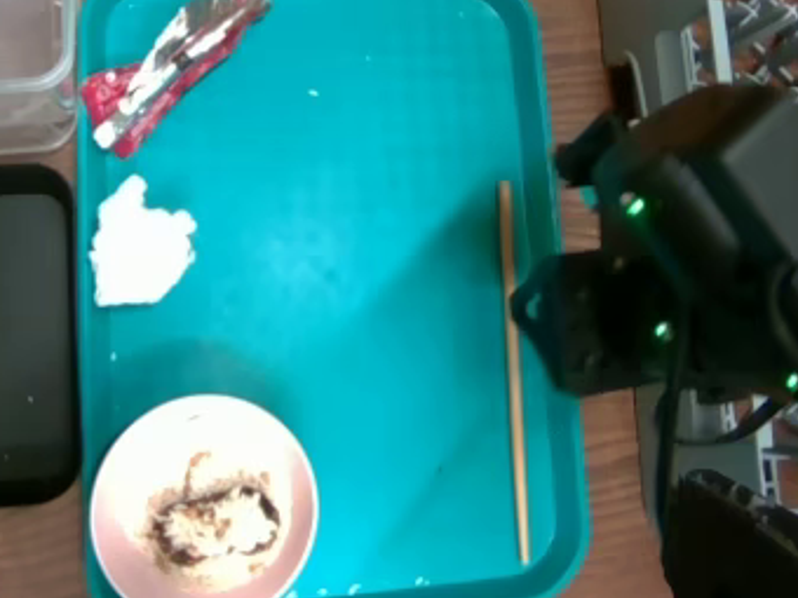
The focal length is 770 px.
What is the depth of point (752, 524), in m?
0.079
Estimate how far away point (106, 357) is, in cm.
45.3
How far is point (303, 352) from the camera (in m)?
0.473
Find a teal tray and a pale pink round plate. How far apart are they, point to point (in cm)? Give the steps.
Teal tray: pixel (336, 148), depth ≈ 49.6 cm
Pale pink round plate: pixel (205, 423), depth ≈ 43.2 cm
Difference across the image ≈ 17.9 cm
Depth difference = 49.6 - 43.2 = 6.4 cm
Total distance = sqrt(difference across the image^2 + depth difference^2) = sqrt(17.9^2 + 6.4^2) = 19.0 cm
